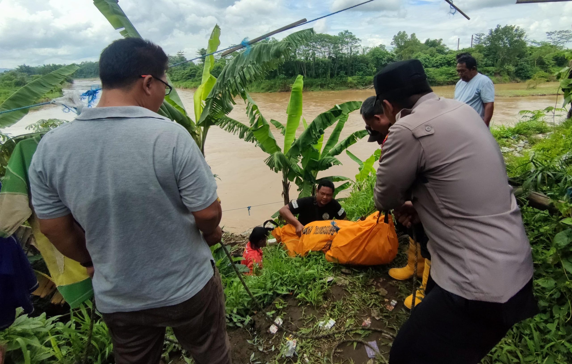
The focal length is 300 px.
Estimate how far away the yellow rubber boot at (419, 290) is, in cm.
219.5
